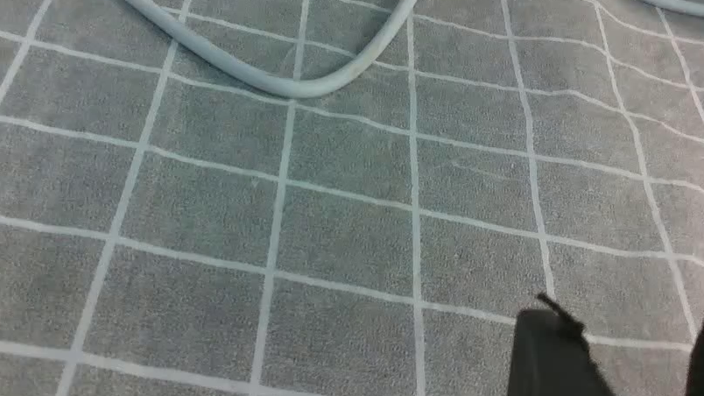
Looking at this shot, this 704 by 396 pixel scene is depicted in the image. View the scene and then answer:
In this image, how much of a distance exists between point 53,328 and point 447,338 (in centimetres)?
11.9

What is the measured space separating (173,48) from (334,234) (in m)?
0.095

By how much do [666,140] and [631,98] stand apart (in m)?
0.027

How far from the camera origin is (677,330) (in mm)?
280

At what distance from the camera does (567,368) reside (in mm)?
96

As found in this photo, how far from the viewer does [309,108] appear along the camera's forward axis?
300 millimetres

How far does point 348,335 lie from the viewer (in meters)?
0.240

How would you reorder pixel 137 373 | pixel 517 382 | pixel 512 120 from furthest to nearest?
pixel 512 120
pixel 137 373
pixel 517 382

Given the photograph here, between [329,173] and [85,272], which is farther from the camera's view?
[329,173]

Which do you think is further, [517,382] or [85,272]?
[85,272]

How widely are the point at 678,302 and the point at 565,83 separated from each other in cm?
11.3

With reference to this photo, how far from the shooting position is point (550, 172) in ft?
1.044

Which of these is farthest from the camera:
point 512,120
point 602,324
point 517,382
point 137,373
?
point 512,120

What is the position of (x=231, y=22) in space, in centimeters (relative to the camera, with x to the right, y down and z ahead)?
(-4.9, -7.1, 31.5)

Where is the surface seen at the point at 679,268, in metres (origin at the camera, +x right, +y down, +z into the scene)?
(0.121, 0.026, 0.300)

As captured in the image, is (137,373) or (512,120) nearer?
(137,373)

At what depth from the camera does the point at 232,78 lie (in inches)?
11.56

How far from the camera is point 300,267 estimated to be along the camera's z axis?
249mm

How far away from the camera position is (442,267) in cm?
27.2

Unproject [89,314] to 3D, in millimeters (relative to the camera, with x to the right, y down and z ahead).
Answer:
(-71, 31, 213)

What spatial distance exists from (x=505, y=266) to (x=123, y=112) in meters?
0.143

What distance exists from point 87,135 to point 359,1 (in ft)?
0.502

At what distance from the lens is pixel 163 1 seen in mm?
308
